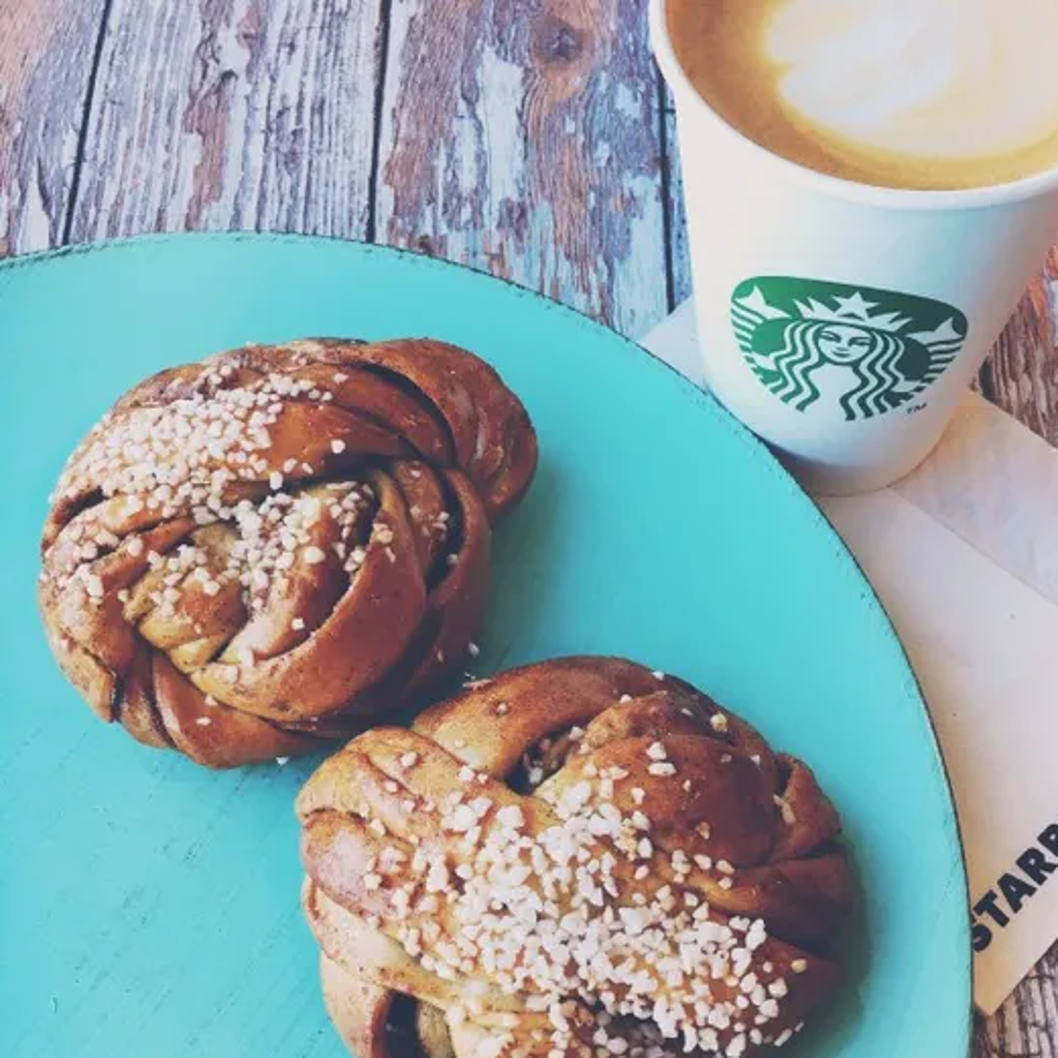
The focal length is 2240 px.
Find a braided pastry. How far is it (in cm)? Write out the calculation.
Position in the image: (569, 918)
Edge pixels: (317, 935), (849, 894)
Size in pixels = sqrt((849 - 317)**2 + (935 - 894)**2) = 534 px
Actual size ~ 10.5 cm
Depth = focal length * actual size / size in pixels = 2240 * 10.5 / 534 = 44.0 cm
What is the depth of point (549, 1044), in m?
0.432
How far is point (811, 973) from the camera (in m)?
0.447
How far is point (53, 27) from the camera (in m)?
0.616
